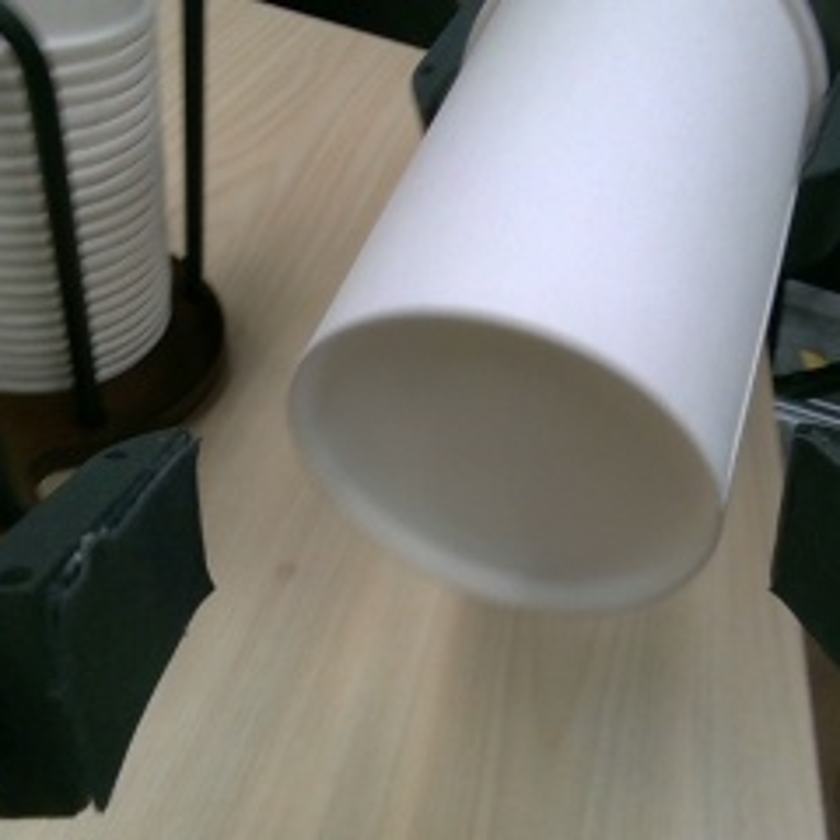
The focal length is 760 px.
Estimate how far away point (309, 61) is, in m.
0.45
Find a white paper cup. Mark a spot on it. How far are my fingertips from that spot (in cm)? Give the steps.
Where the fingertips would meet: at (482, 471), depth ≈ 11.4 cm
White paper cup: at (523, 383), depth ≈ 8.7 cm
Ahead = object depth - fingertip depth = 8.7 - 11.4 = -2.7 cm
Right of the fingertips ≈ 0.2 cm
Down from the fingertips ≈ -1.2 cm
Straight-line distance = √(ahead² + right² + down²) = √((-2.7)² + 0.2² + (-1.2)²) = 3.0 cm
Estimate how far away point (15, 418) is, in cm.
21.3
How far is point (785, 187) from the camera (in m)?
0.11
